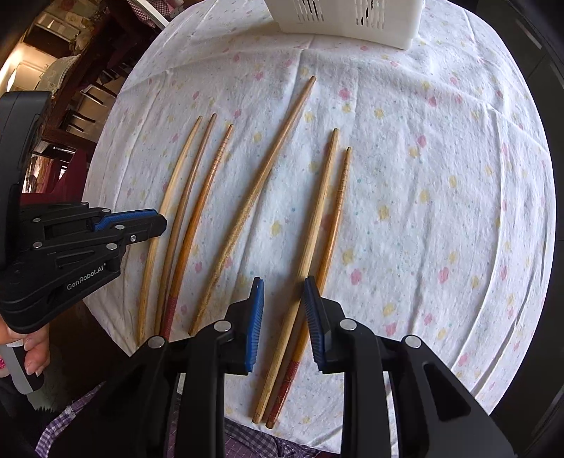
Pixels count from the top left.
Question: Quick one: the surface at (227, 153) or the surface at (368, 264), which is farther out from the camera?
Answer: the surface at (227, 153)

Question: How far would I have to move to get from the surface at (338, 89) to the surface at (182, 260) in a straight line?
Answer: roughly 18.3 cm

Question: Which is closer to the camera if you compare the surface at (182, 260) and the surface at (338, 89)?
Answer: the surface at (338, 89)

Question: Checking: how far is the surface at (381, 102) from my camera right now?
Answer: roughly 12.6 cm

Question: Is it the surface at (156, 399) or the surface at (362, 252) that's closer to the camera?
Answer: the surface at (156, 399)

